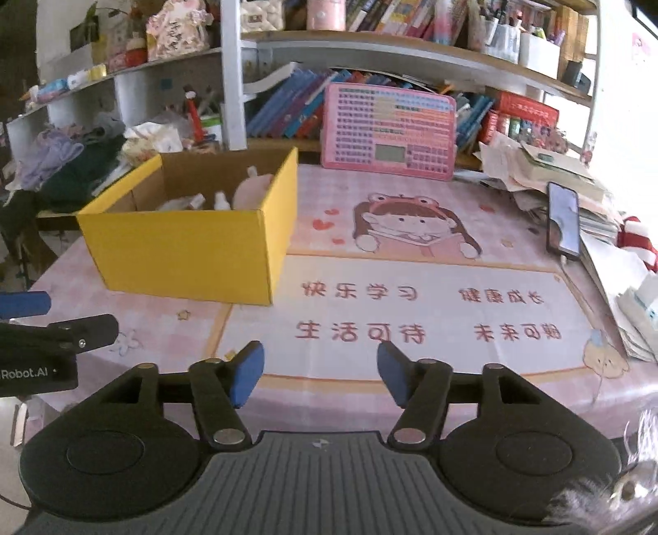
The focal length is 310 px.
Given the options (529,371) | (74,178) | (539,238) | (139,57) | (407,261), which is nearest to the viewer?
(529,371)

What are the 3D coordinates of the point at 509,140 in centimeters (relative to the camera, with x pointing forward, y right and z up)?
(64.4, 50.5, 35.5)

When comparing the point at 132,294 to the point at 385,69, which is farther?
the point at 385,69

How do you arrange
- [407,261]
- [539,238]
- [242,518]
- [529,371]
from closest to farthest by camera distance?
[242,518]
[529,371]
[407,261]
[539,238]

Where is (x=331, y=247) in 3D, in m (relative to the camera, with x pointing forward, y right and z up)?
(0.433, 0.018, 0.039)

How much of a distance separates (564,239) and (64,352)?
25.70 inches

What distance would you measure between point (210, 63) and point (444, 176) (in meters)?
0.819

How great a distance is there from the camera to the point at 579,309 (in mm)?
333

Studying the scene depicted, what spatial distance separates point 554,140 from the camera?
0.598m

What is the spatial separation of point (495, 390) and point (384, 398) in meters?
0.201

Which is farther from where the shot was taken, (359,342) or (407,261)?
(407,261)

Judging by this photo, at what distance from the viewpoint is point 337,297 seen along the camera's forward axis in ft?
1.162

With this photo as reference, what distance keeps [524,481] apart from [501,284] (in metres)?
0.403

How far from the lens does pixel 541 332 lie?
30.6cm

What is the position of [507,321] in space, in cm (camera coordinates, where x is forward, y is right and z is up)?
(32.3, 23.1, -5.6)

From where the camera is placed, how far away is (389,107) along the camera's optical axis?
0.629 meters

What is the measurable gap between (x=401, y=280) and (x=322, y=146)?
430 mm

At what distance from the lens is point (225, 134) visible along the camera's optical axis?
0.755m

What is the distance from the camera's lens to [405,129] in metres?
0.640

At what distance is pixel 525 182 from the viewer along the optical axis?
1.614 ft

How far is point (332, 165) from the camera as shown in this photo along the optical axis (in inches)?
26.65

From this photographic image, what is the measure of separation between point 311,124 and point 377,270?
1.681 feet

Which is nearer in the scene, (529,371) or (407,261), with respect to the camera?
(529,371)
